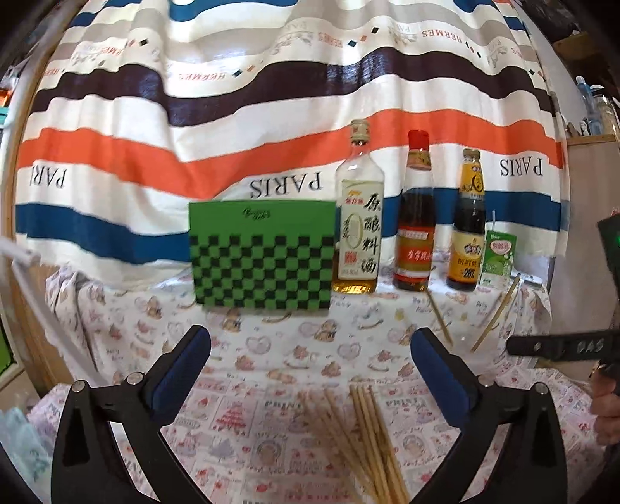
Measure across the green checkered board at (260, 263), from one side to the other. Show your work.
True span ~ 12.8 cm
Edge pixels: (260, 308), (262, 201)
Span in pixels = sqrt((262 - 260)**2 + (308 - 201)**2) = 107 px
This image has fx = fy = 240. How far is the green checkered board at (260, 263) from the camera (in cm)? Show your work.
Depth = focal length * true span / span in pixels = 240 * 12.8 / 107 = 28.7 cm
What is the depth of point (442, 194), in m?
0.346
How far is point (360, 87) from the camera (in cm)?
32.7
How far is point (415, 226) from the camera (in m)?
0.329
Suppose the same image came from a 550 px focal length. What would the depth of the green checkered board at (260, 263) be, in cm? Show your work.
Depth = focal length * true span / span in pixels = 550 * 12.8 / 107 = 65.8 cm
